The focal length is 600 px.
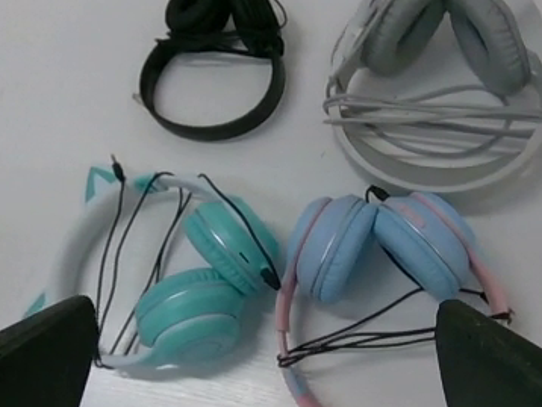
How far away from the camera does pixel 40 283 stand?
0.56 m

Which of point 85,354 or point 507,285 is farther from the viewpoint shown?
point 507,285

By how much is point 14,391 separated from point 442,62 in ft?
1.78

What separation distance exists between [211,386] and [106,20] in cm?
43.9

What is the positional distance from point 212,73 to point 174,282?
26.4cm

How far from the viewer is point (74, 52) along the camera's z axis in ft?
2.24

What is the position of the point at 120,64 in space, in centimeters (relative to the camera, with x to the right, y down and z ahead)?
(-16.4, -15.1, 66.0)

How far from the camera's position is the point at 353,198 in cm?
46.2

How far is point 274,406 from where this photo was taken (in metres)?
0.47

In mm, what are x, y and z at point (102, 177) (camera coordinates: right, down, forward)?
(-161, -24, 573)

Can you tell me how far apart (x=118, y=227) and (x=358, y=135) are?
0.24 m

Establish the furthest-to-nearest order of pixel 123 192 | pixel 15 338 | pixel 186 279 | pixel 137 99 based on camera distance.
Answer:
1. pixel 137 99
2. pixel 123 192
3. pixel 186 279
4. pixel 15 338

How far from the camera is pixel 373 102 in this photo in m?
0.52

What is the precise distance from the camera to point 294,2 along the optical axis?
2.131 ft

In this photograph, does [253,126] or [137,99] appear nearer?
[253,126]

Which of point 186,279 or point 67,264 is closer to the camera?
point 186,279

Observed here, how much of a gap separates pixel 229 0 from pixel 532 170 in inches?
12.83

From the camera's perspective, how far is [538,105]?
504mm

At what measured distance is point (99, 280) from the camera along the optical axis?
0.55 m

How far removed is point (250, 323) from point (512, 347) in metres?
0.41

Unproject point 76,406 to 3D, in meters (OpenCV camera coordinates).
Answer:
(-0.045, 0.047, 0.136)

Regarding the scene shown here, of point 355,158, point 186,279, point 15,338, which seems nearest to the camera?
point 15,338

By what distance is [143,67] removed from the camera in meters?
0.62
